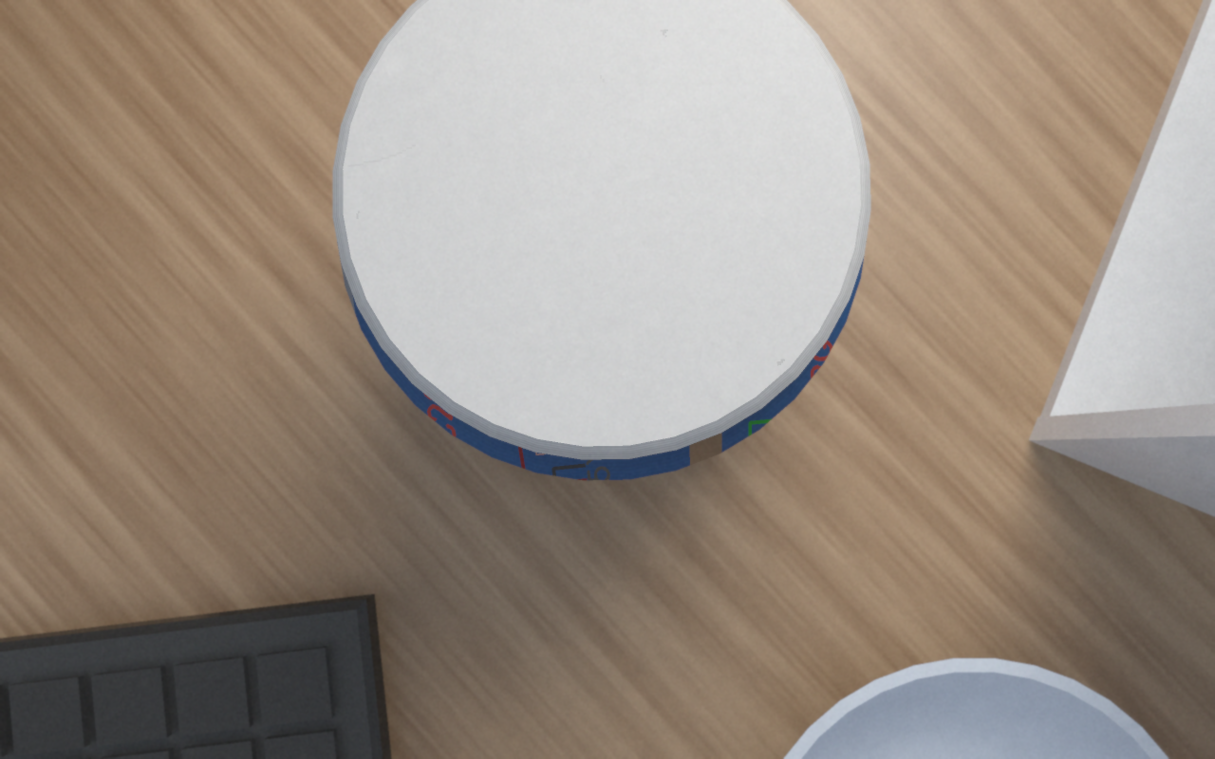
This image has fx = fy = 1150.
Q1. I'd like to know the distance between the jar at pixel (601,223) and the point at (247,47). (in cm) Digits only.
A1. 16.1

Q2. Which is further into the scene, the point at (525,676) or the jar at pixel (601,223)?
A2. point at (525,676)

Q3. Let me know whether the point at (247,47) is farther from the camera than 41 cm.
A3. no

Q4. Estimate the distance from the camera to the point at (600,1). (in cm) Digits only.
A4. 17.5

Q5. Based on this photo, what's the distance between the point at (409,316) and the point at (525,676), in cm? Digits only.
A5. 13.7

